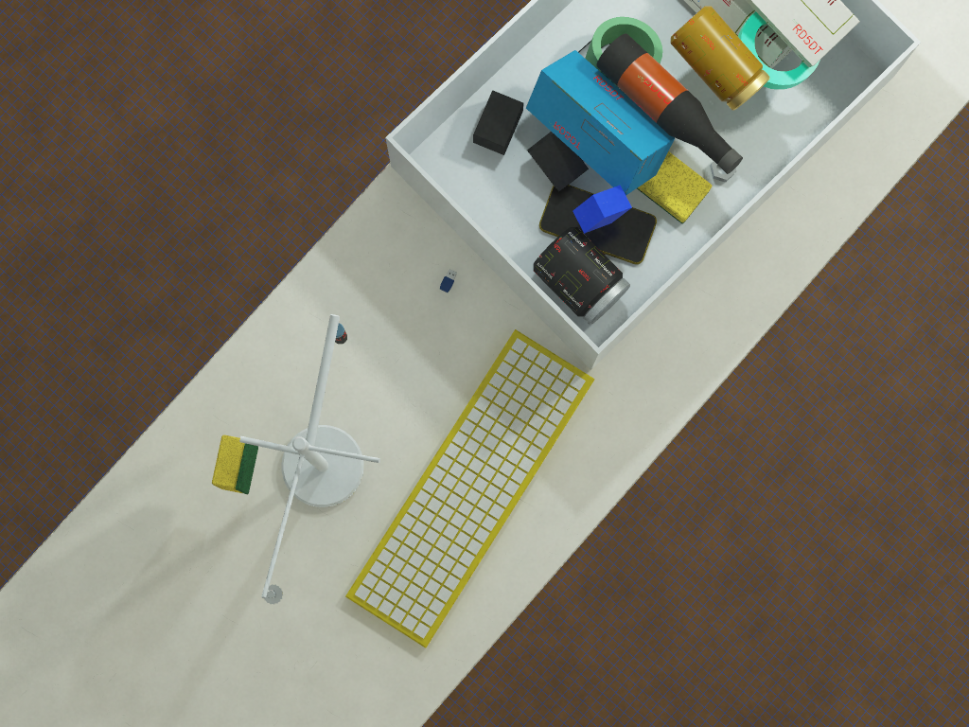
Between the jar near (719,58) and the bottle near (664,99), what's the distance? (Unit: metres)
0.1 m or so.
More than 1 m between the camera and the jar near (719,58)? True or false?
True
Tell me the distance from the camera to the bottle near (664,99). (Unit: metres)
About 2.6 m.
